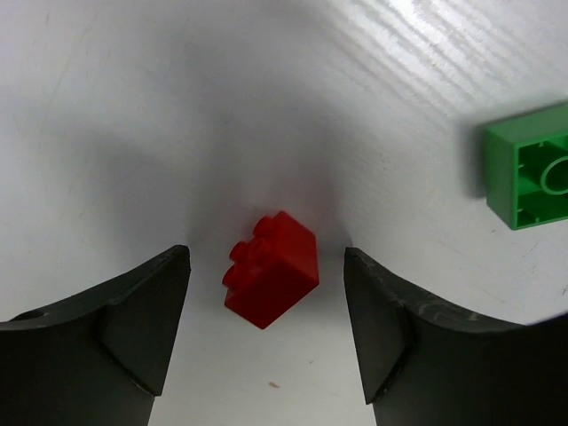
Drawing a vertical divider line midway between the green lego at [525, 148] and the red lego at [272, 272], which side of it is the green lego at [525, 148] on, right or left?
right
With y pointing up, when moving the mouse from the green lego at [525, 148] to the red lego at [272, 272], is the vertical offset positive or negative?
negative
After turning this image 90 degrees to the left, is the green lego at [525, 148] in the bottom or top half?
top
